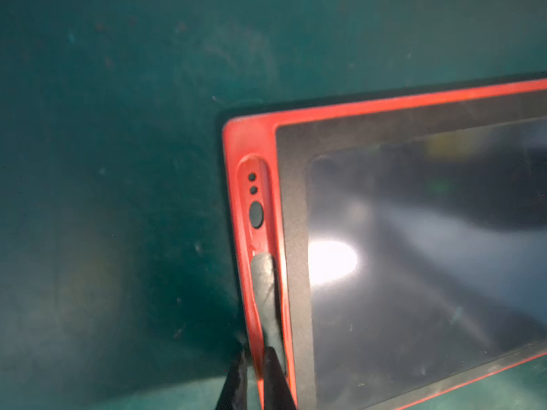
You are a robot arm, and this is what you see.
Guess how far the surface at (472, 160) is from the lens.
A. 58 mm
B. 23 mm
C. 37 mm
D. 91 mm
D

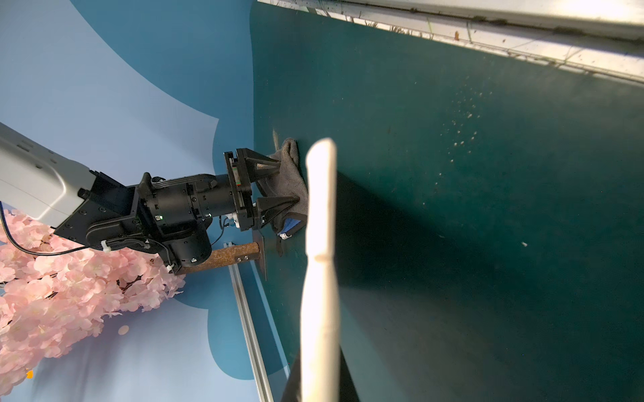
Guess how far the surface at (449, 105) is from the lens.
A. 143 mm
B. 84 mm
A

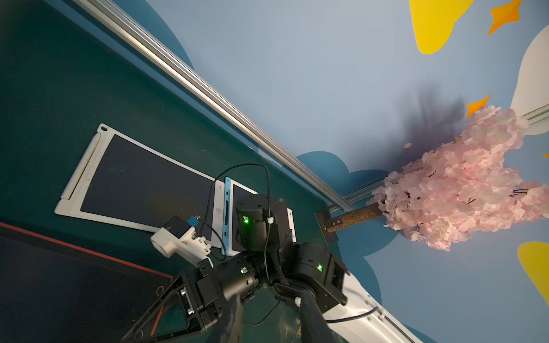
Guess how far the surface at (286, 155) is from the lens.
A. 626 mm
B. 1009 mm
A

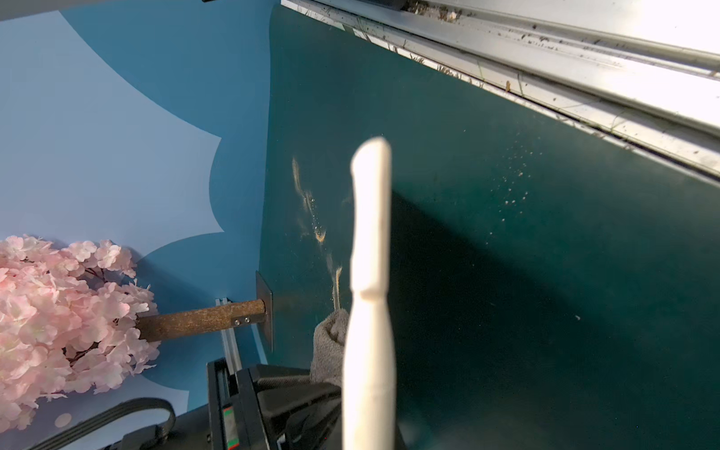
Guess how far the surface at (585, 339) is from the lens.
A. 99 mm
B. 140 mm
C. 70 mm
B

